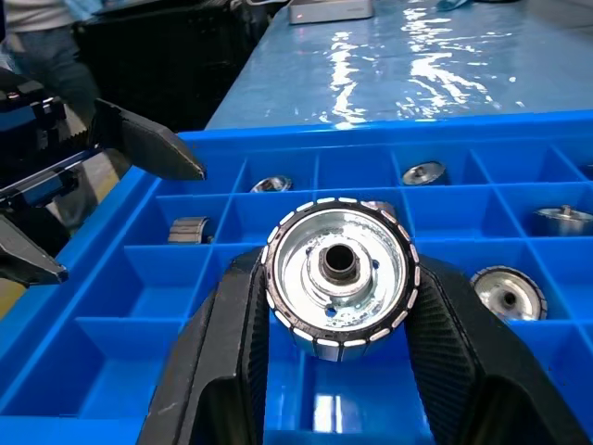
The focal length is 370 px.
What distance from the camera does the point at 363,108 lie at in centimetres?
43.9

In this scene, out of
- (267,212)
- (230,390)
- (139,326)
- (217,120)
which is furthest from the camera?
(217,120)

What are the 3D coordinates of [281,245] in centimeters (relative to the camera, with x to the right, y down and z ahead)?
(-0.3, 0.5, 9.0)

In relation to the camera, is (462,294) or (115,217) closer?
(462,294)

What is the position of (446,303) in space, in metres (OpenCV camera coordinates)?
(0.031, 0.016, 0.073)

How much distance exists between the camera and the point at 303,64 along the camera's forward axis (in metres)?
0.616

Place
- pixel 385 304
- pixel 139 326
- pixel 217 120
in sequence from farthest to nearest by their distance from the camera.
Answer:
1. pixel 217 120
2. pixel 139 326
3. pixel 385 304

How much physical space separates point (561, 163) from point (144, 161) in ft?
0.847

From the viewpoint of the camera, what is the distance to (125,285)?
0.673 feet

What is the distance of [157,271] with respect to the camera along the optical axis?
213 millimetres

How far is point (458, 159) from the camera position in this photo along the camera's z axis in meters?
0.257

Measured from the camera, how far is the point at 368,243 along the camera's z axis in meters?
0.089

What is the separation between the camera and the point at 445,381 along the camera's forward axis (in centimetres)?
7.0

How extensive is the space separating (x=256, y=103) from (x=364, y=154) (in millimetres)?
279

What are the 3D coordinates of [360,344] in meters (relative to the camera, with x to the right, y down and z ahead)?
(0.015, 0.026, 0.077)

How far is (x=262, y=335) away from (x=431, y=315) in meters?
0.036

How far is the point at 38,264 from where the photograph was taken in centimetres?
12.3

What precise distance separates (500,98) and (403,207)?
29.2 centimetres

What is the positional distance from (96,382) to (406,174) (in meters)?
0.222

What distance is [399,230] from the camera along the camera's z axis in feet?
0.293

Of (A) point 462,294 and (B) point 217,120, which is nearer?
(A) point 462,294

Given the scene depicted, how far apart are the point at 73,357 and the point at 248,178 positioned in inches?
6.23

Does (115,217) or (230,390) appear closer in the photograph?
(230,390)
